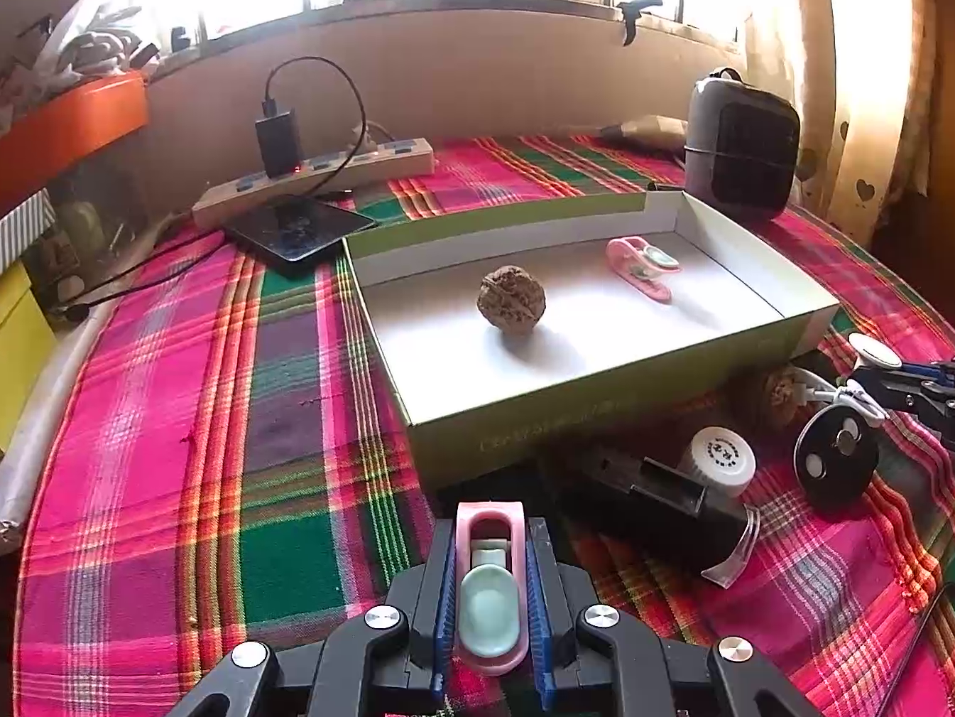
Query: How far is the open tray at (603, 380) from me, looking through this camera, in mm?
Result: about 145 mm
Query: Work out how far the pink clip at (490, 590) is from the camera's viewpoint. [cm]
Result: about 10.0 cm
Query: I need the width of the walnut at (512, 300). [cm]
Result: about 3.2 cm
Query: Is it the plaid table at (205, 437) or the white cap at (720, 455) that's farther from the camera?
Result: the plaid table
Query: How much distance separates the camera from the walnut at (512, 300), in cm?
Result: about 19.2 cm
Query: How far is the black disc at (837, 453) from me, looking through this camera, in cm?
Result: about 13.7 cm
